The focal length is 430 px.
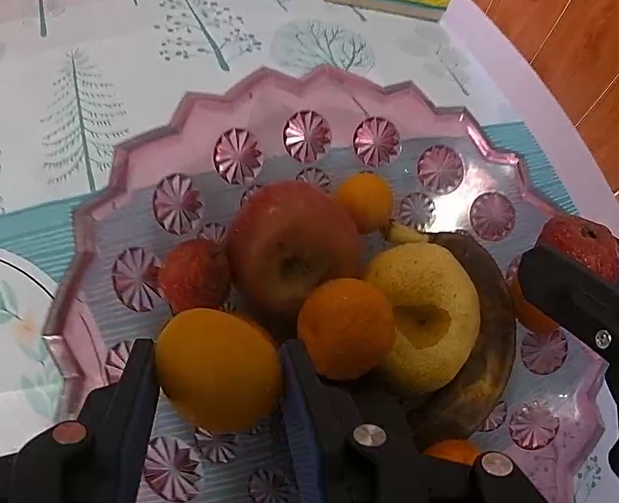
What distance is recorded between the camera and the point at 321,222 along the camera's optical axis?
0.620 feet

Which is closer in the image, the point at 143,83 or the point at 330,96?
the point at 330,96

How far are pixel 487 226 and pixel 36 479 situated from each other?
254 mm

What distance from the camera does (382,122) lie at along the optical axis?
24.6 cm

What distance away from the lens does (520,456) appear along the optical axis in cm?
18.9

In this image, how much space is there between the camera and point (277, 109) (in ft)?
0.74

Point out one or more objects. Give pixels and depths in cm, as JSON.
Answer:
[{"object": "browned banana", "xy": [486, 352], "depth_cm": 20.4}, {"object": "yellow apple", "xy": [430, 316], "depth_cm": 18.9}, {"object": "orange", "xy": [219, 371], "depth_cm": 10.1}, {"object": "large red apple", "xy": [294, 250], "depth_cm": 18.5}, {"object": "small dark red fruit", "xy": [195, 276], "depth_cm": 17.5}, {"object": "pink fruit bowl", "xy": [103, 218], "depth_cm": 16.3}]

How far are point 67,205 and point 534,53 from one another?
198.9cm

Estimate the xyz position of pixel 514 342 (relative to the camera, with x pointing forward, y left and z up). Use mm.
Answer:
(208, -111, -47)

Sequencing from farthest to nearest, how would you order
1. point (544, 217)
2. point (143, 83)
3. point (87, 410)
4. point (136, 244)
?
point (143, 83)
point (544, 217)
point (136, 244)
point (87, 410)

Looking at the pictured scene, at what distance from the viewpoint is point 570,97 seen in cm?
151.1

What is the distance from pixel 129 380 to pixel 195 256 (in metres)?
0.09

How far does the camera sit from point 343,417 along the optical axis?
0.09 m

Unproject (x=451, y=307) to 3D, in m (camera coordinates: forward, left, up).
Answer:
(0.186, -0.065, -0.024)

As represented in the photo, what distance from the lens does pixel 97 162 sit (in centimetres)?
24.9

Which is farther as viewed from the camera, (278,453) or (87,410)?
(278,453)

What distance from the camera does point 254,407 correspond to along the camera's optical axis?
0.344ft

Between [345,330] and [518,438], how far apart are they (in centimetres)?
12.6
